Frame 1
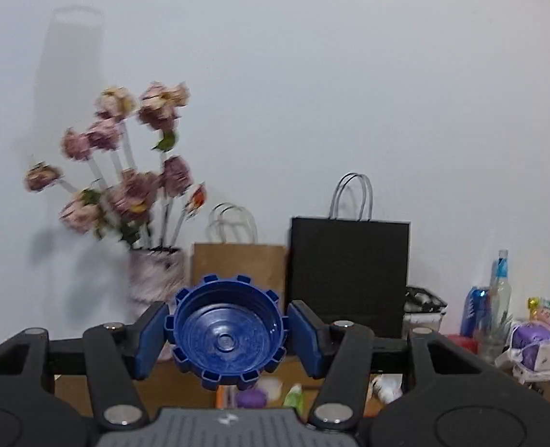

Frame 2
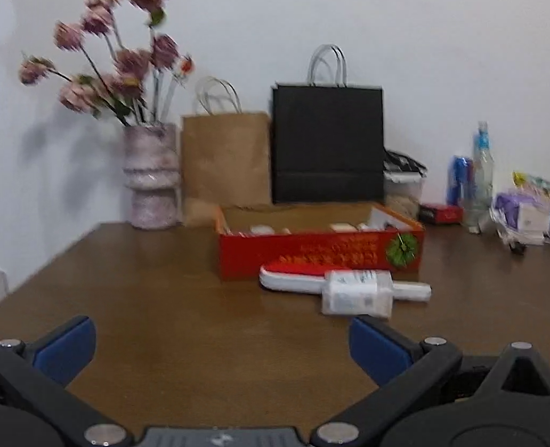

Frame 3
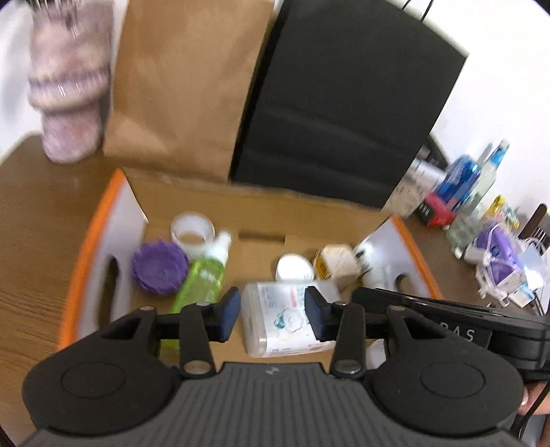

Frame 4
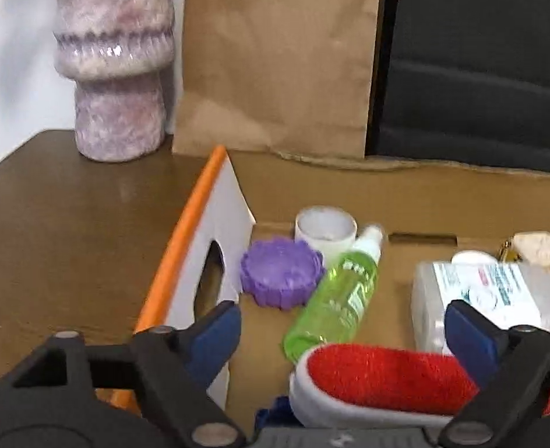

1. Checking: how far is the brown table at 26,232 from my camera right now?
It's 33.5 centimeters away.
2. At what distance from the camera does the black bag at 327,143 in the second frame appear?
Approximately 87.7 centimeters.
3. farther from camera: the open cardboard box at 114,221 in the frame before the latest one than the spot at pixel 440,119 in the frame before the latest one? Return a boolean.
false
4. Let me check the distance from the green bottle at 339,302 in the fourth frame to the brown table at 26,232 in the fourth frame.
Roughly 27.4 centimeters.
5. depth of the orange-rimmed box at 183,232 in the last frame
The orange-rimmed box at 183,232 in the last frame sits about 21.9 centimeters away.
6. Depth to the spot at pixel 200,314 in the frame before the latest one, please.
Depth: 9.3 centimeters.
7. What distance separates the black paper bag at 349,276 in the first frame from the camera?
Roughly 73.4 centimeters.
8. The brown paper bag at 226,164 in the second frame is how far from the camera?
Roughly 90.9 centimeters.
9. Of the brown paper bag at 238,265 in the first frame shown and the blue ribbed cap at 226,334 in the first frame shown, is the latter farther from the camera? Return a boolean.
false
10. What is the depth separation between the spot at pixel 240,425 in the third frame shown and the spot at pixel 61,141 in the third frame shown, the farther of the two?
Close to 22.0 centimeters.
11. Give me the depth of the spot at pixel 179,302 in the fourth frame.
I'd say 19.5 centimeters.
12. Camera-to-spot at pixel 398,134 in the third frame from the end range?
100.3 centimeters or so.
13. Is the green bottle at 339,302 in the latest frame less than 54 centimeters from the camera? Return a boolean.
true
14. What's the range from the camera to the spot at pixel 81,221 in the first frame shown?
Roughly 59.2 centimeters.
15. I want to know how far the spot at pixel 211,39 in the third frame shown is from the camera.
About 24.5 centimeters.
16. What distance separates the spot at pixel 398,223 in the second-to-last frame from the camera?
Estimated at 31.0 centimeters.
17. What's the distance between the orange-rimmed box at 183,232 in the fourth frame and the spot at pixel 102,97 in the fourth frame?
About 26.8 centimeters apart.
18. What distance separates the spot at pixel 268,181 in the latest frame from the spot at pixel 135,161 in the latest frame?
They're about 19.3 centimeters apart.
